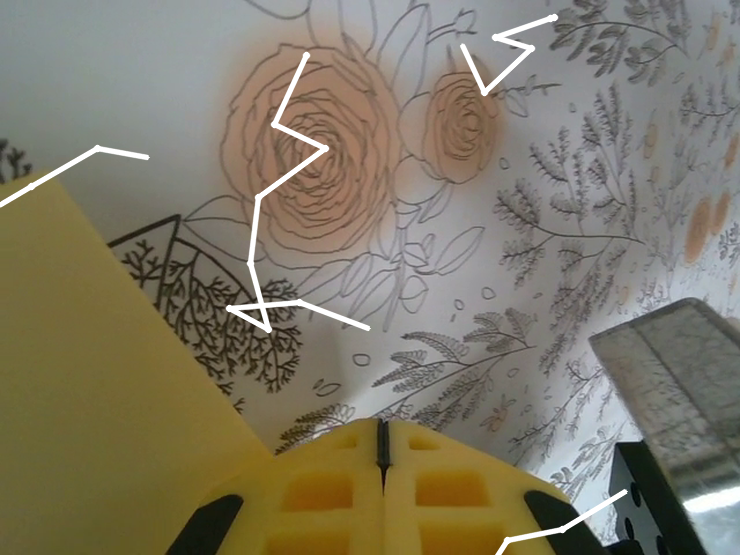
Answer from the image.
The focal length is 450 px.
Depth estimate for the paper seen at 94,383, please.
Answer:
66 mm
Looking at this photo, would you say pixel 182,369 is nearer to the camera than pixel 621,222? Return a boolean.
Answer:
True
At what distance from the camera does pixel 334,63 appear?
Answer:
83 mm
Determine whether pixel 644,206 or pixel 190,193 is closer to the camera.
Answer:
Pixel 190,193
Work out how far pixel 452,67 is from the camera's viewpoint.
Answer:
103 mm
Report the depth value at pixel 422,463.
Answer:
71 mm
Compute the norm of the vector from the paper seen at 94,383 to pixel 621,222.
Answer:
189 mm
